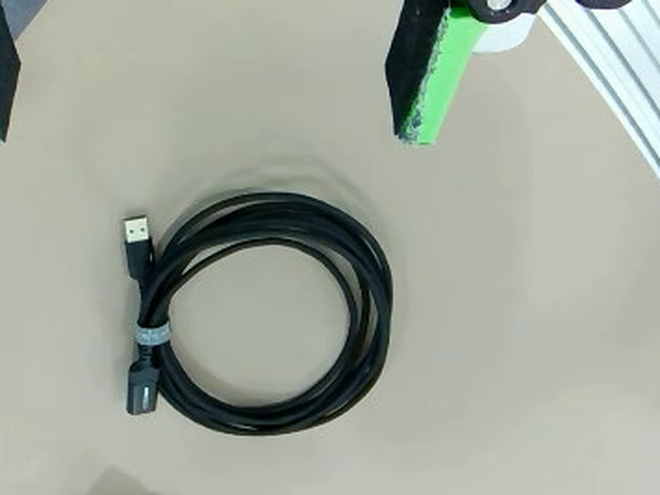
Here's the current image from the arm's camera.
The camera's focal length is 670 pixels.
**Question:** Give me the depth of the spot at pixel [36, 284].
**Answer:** That's 34.5 centimetres.

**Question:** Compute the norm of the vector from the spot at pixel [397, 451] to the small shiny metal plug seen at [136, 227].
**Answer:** My estimate is 23.9 centimetres.

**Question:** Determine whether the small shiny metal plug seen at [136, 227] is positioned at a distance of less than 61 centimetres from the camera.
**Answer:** Yes

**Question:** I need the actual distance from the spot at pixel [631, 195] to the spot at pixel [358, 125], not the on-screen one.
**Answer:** I'd say 20.7 centimetres.

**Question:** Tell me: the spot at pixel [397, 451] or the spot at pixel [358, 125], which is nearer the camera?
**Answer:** The spot at pixel [358, 125] is in front.

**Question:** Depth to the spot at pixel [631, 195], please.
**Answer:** 43.3 centimetres from the camera.

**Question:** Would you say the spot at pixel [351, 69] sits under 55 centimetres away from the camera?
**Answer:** Yes

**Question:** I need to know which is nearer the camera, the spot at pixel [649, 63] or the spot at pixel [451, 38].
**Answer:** The spot at pixel [451, 38] is the nearer one.

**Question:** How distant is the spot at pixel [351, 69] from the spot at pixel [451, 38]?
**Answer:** That's roughly 25.4 centimetres.

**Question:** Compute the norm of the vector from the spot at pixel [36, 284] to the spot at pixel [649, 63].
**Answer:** About 55.7 centimetres, straight-line.

